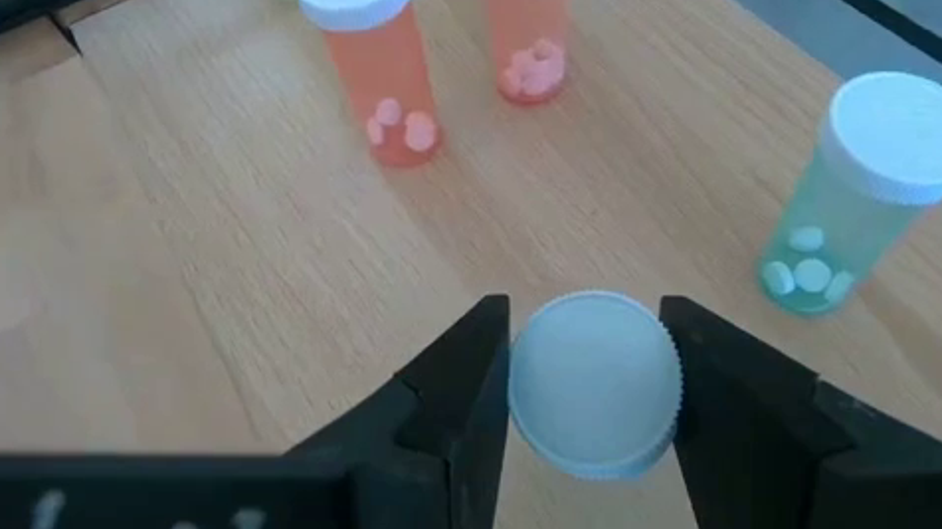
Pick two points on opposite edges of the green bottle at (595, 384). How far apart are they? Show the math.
True size ≈ 2.6 cm
Endpoints: (595, 292), (595, 480)
Apparent size = 480 − 292 = 188 px
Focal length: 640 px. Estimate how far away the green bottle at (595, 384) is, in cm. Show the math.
Depth = focal length × true size ÷ apparent size = 640 × 2.6 ÷ 188 = 8.9 cm
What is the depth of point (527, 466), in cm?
14.7
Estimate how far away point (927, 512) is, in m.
0.046
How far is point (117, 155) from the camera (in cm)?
38.7
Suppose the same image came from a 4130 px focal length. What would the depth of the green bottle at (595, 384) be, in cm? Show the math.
Depth = focal length × true size ÷ apparent size = 4130 × 2.6 ÷ 188 = 57.1 cm
